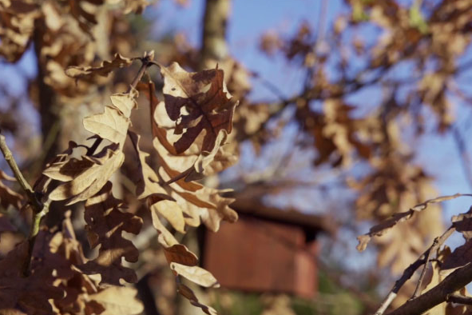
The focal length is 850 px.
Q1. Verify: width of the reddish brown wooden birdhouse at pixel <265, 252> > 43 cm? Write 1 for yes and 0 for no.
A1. 0

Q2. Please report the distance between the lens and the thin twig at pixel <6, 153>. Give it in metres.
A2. approximately 0.602 m

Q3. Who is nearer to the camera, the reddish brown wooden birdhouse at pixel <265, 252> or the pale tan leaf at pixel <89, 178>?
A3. the pale tan leaf

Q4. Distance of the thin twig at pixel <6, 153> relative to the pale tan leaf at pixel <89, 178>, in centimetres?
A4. approximately 6.2 cm

